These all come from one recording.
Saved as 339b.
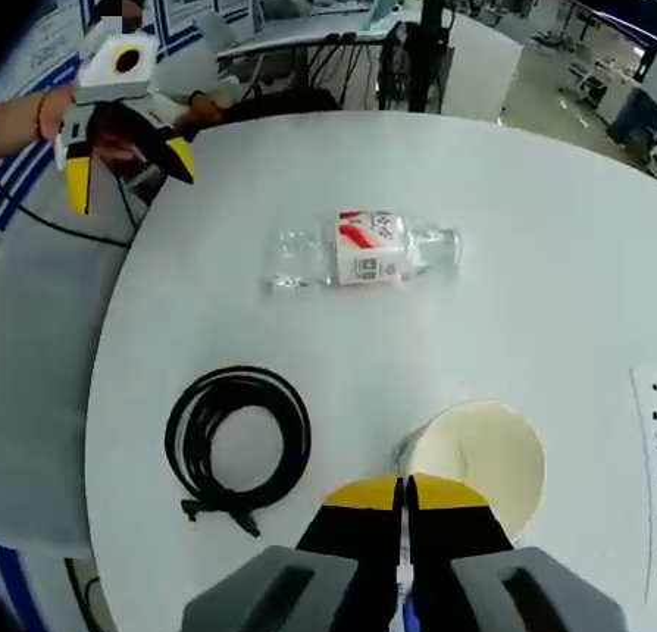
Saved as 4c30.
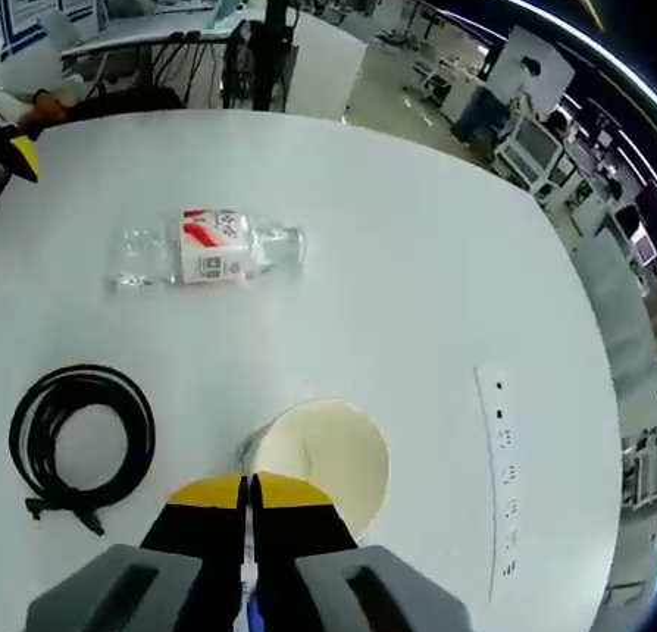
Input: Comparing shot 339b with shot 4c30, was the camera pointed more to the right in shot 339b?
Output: No
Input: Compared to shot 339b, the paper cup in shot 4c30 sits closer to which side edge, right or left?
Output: Left
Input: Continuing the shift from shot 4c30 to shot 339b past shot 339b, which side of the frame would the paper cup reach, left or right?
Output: Right
